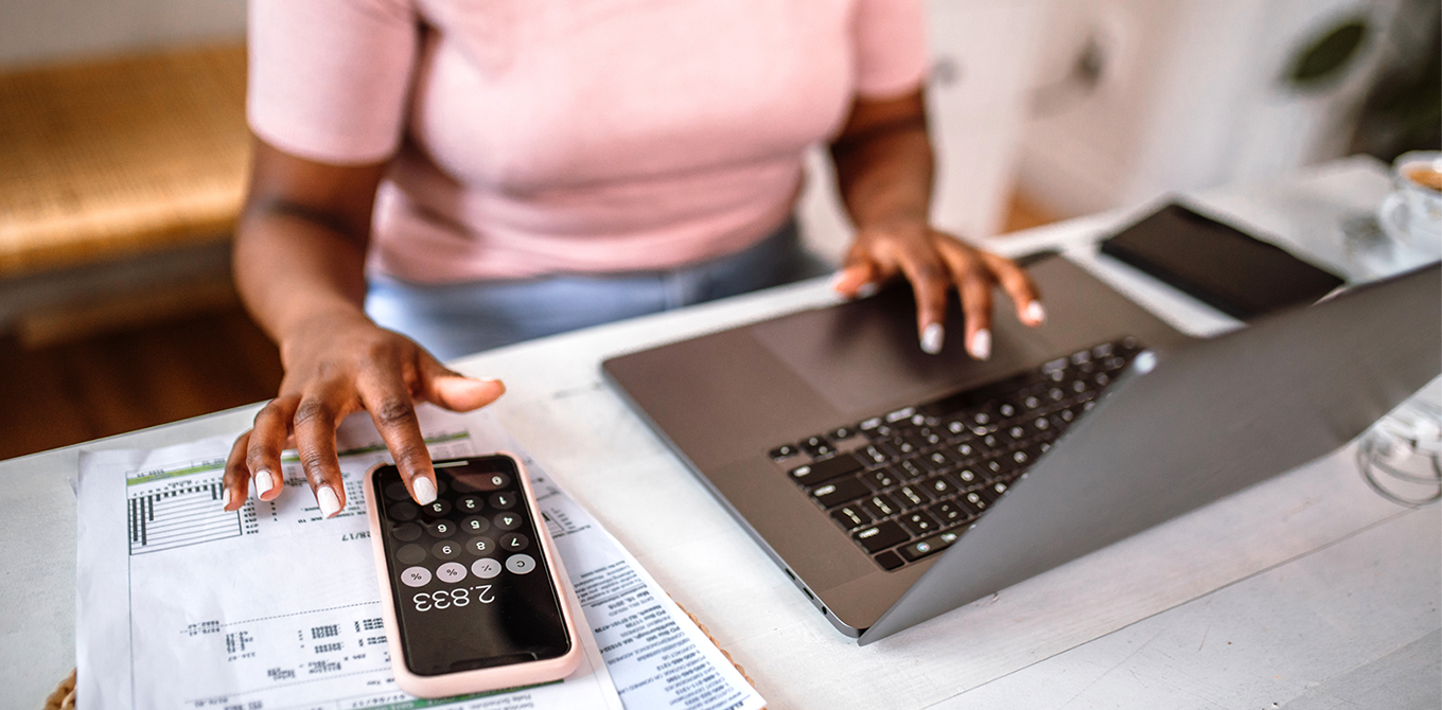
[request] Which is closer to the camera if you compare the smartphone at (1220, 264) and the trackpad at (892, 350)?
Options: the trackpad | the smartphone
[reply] the trackpad
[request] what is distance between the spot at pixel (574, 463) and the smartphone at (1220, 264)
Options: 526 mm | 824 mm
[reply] 526 mm
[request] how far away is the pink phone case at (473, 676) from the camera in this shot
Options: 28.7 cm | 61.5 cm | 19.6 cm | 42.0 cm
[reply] 61.5 cm
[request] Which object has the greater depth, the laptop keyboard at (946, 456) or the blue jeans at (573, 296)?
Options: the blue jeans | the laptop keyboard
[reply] the blue jeans
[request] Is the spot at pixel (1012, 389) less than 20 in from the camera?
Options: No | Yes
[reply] No
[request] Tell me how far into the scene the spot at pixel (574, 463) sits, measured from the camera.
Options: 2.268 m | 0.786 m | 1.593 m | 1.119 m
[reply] 0.786 m
